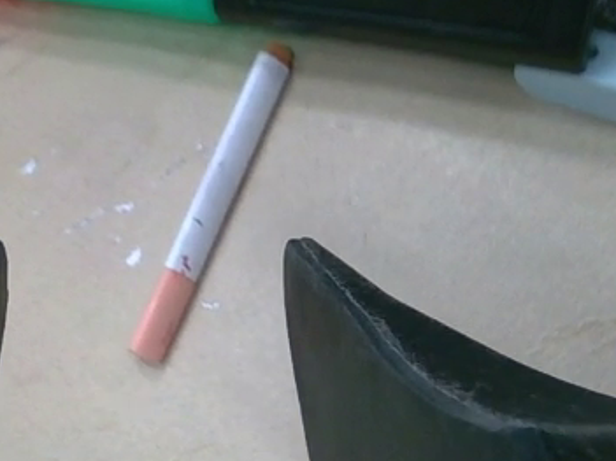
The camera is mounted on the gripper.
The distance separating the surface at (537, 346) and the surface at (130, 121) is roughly 17cm.
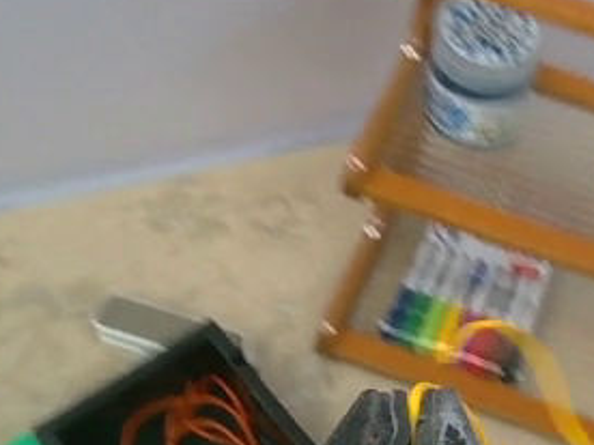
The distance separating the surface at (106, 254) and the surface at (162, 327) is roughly 10cm.
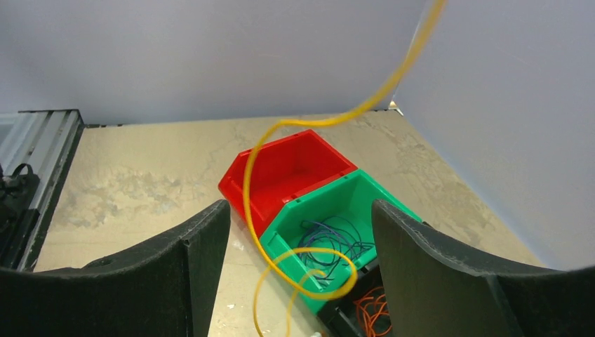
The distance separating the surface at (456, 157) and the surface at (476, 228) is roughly 18cm.
